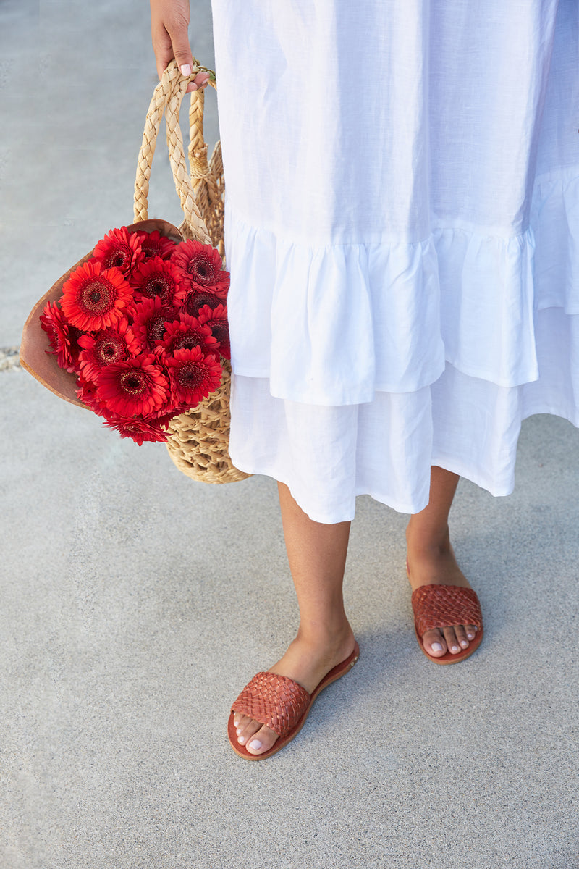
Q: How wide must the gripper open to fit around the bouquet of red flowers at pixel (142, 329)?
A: Close to 24.0 centimeters.
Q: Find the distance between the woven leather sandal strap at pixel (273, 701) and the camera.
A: About 154.6 centimeters.
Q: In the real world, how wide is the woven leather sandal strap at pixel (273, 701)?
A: Something like 9.5 centimeters.
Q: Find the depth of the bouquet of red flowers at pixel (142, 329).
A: Close to 127.6 centimeters.
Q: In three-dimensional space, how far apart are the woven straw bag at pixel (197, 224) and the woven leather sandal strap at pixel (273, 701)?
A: Just about 66.3 centimeters.
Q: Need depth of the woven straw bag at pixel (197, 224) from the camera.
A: 142.6 centimeters or so.
